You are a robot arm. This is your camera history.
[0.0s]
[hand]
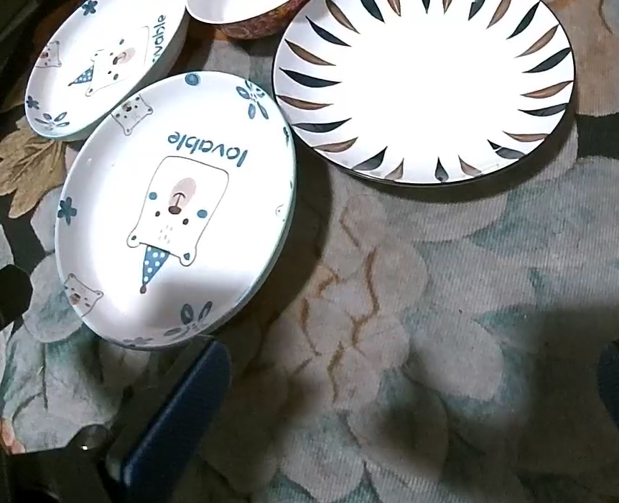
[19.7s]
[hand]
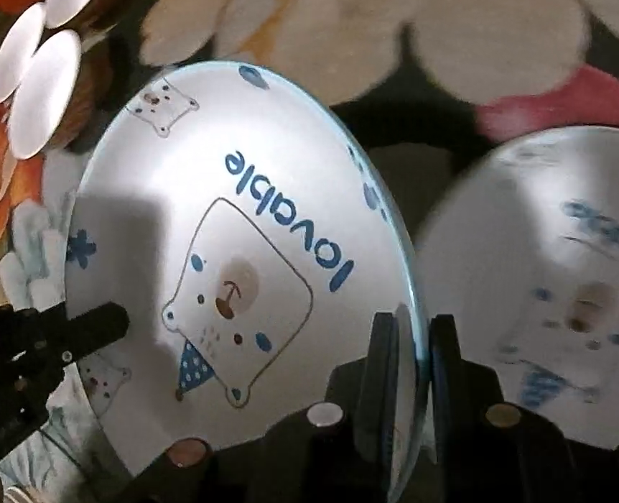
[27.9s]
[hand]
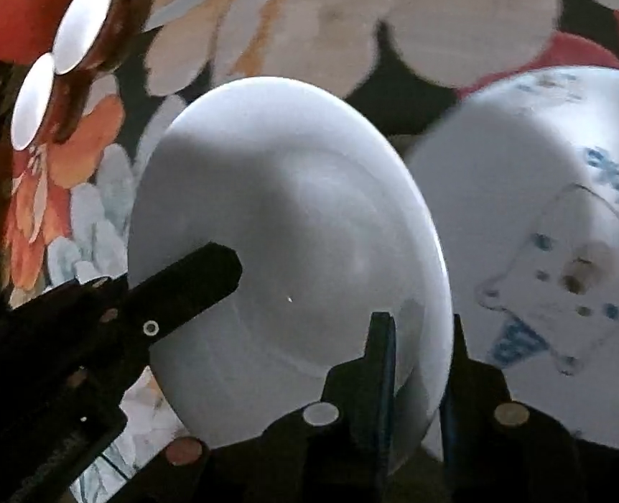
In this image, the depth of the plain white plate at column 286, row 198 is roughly 14 cm.
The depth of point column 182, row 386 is 15 cm.
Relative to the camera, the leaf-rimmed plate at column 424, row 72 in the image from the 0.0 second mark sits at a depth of 28 cm.
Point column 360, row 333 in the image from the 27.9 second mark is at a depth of 14 cm.
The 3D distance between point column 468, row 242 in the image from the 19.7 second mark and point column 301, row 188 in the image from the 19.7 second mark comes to 8 cm.
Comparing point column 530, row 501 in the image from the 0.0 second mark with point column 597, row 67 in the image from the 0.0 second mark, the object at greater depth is point column 597, row 67 in the image from the 0.0 second mark.
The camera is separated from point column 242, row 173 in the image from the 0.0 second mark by 28 cm.
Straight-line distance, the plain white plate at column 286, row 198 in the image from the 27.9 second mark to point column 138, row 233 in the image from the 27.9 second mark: 5 cm.
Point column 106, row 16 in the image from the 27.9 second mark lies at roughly 35 cm from the camera.
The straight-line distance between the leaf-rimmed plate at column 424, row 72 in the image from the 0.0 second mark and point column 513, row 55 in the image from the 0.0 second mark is 6 cm.
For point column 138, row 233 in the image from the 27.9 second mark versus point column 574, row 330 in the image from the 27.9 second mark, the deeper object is point column 574, row 330 in the image from the 27.9 second mark.
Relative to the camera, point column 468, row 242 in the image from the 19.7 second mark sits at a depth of 18 cm.
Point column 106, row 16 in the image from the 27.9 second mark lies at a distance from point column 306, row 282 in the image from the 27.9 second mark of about 36 cm.
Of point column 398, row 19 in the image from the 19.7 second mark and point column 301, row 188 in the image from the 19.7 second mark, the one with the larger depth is point column 398, row 19 in the image from the 19.7 second mark.
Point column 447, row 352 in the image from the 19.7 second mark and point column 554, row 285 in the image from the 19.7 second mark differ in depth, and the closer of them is point column 447, row 352 in the image from the 19.7 second mark.
